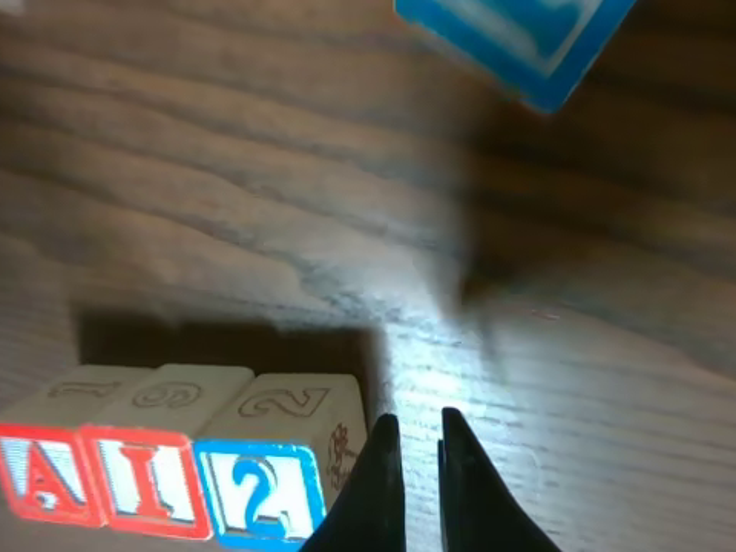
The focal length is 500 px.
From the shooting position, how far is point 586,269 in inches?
4.16

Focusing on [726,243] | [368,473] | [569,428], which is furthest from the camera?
[569,428]

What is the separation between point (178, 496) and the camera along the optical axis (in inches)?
4.63

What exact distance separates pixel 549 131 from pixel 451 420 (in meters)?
0.061

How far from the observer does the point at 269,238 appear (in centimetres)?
12.6

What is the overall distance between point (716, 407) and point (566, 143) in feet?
0.226

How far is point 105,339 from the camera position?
15.1 centimetres

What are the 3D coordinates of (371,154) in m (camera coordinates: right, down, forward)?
(0.001, -0.027, 0.112)

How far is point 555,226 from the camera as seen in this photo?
10.5 cm

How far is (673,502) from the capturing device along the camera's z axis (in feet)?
0.379

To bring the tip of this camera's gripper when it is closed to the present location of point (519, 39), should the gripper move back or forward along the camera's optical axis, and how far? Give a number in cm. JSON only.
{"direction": "back", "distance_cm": 2.5}

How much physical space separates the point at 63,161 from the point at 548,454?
0.480ft

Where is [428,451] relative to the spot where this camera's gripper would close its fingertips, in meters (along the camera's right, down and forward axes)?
(0.009, 0.012, 0.036)

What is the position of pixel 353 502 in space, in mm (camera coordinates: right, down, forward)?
(-2, 30, 65)

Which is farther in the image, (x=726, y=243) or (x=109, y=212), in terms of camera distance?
(x=109, y=212)

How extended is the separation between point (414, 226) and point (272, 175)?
0.036m

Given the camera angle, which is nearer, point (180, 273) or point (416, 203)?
point (416, 203)

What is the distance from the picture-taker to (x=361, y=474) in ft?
0.238

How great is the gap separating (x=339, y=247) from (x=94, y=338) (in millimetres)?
83

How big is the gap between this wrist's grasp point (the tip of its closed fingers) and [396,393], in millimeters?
34

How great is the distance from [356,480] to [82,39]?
0.397 ft

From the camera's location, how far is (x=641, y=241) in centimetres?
10.1

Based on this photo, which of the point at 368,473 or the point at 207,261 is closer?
the point at 368,473

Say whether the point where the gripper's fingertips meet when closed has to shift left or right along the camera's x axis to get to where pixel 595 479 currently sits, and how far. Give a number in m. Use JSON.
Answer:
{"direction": "right", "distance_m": 0.049}

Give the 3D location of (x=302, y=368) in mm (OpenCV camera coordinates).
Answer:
(-17, 25, 134)

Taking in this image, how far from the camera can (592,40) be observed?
67 millimetres

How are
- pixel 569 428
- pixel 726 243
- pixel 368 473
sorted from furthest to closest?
1. pixel 569 428
2. pixel 726 243
3. pixel 368 473
